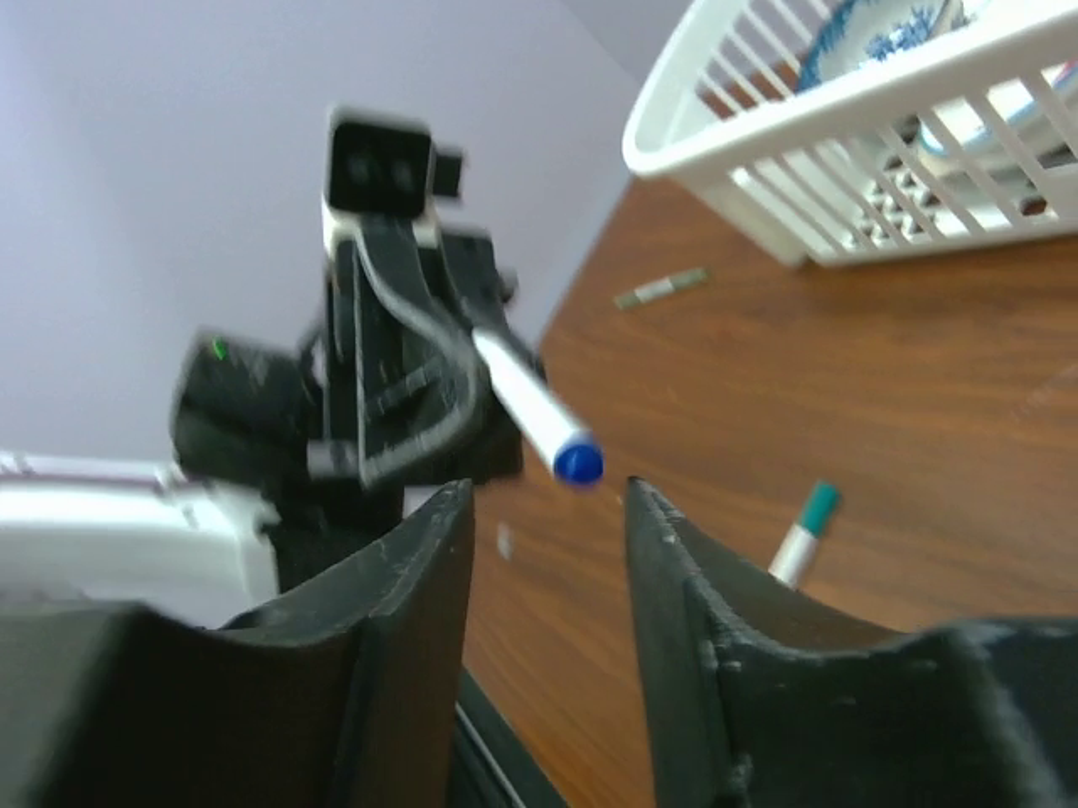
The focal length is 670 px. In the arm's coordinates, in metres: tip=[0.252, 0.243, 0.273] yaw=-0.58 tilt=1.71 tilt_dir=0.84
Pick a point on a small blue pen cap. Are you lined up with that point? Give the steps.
Small blue pen cap: pixel (578, 463)
Going straight down, the gripper lands at: (1038, 802)
Offset right in the image ≈ 0.021 m (measured parallel to the ground, though from here the point appears left of the landing spot)
Offset up in the image ≈ -0.015 m (measured parallel to the ground, though from here the point appears above the landing spot)
Image right, in the arm's axes = (cos(yaw), sin(yaw)) = (cos(-0.58), sin(-0.58)) = (0.836, -0.548)
Image up, in the arm's axes = (-sin(yaw), cos(yaw)) = (0.548, 0.836)
Move = offset right × image right + offset up × image up = 0.021 × (0.836, -0.548) + (-0.015) × (0.548, 0.836) = (0.009, -0.024) m
Goal = tip + move = (0.252, 0.243) + (0.009, -0.024) = (0.261, 0.219) m
Distance to move = √(0.009² + (-0.024)²) = 0.026 m
Lined up (within 0.02 m)? 0.026 ≥ 0.02, so no
